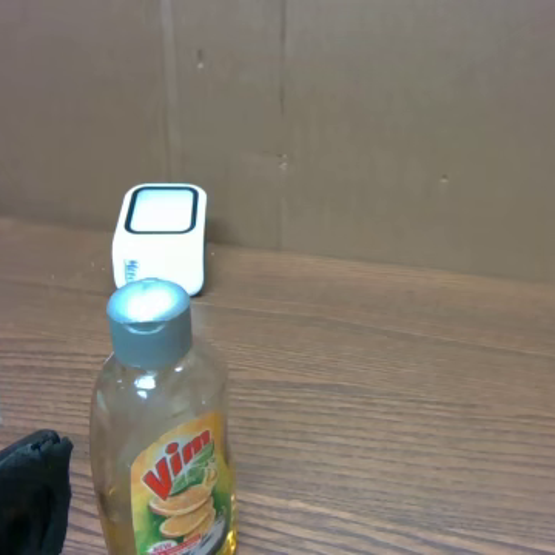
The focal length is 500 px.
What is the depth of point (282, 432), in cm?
35.8
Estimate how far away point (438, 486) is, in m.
0.32
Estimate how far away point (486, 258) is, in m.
0.61
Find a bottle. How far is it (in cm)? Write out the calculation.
Location: (161, 455)
Edge pixels: (92, 422), (226, 414)
Size in the image = sqrt((226 - 92)**2 + (422 - 414)**2) = 134 px
True size ~ 5.5 cm
Distance from the camera = focal length * true size / size in the image = 500 * 5.5 / 134 = 20.5 cm
